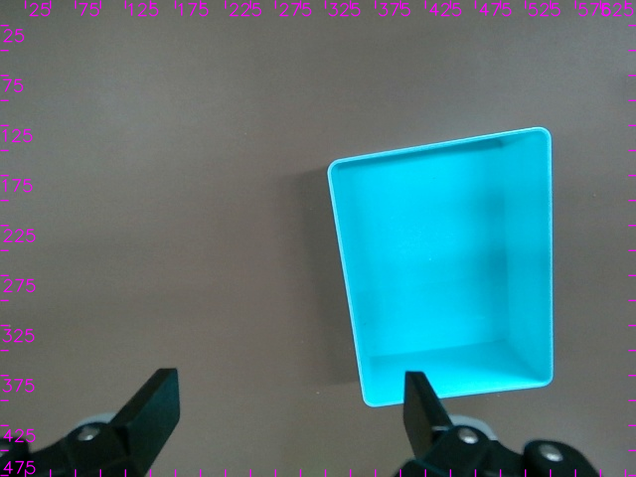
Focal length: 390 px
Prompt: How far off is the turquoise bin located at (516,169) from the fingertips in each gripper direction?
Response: Roughly 0.263 m right, 0.111 m up and 0.333 m forward.

